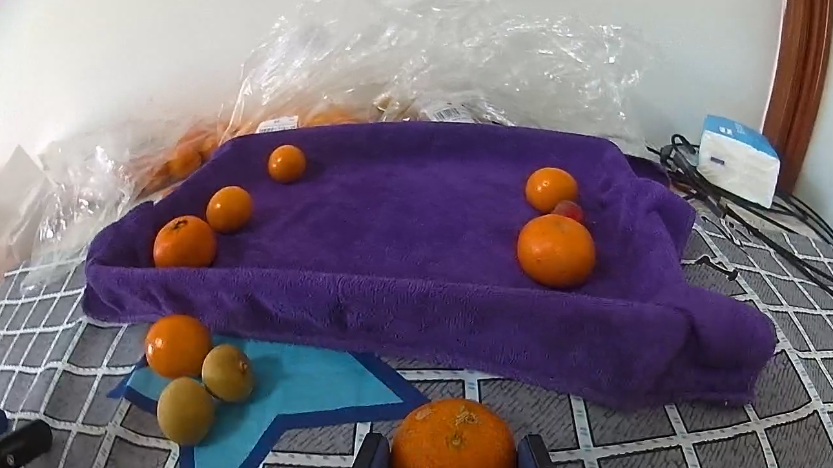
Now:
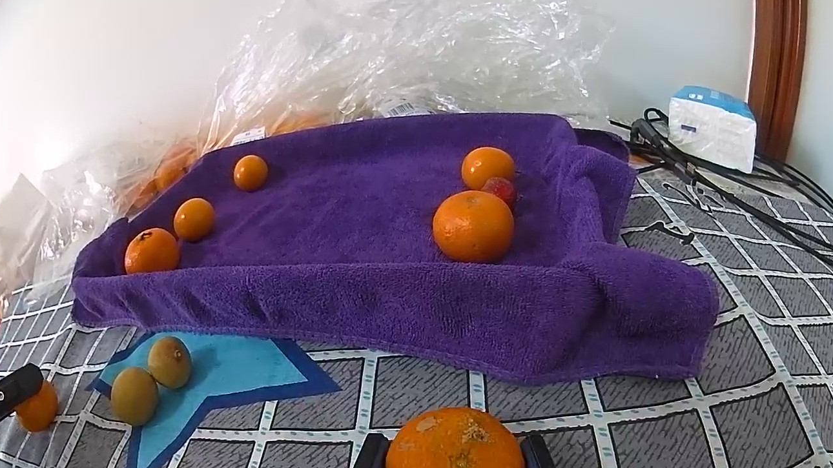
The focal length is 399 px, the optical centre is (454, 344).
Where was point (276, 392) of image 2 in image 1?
[366, 413]
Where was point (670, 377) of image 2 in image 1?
[735, 403]
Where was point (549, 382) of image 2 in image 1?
[641, 407]
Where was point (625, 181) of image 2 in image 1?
[687, 219]
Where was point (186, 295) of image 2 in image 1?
[249, 299]
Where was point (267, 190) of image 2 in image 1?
[305, 184]
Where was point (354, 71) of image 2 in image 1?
[392, 68]
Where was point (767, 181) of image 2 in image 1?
[782, 215]
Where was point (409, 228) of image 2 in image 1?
[482, 244]
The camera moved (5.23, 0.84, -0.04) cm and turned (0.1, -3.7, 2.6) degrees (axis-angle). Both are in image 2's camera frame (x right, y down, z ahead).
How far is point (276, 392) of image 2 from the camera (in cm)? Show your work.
Match in image 1: (366, 413)
Lens distortion: too large to triangulate
Depth by eye: about 15.6 cm
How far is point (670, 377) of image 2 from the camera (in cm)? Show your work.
Match in image 1: (735, 403)
Lens distortion: too large to triangulate
Depth by eye: about 13.7 cm
